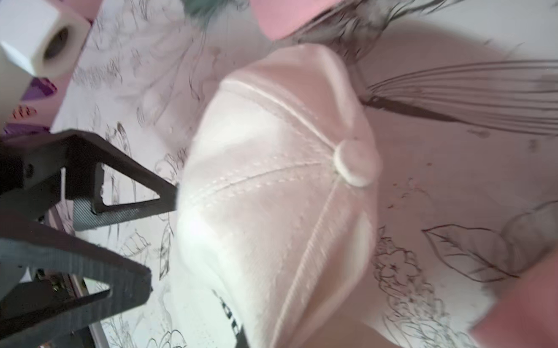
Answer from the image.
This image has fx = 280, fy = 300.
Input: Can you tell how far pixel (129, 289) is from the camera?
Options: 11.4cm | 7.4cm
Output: 11.4cm
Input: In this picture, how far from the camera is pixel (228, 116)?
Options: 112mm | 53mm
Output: 112mm
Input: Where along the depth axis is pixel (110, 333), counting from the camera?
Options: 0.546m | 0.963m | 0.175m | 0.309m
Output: 0.309m
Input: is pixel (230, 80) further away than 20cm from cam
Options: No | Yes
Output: No
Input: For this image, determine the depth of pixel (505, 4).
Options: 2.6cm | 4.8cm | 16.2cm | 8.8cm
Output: 16.2cm
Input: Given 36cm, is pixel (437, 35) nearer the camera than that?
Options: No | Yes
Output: Yes
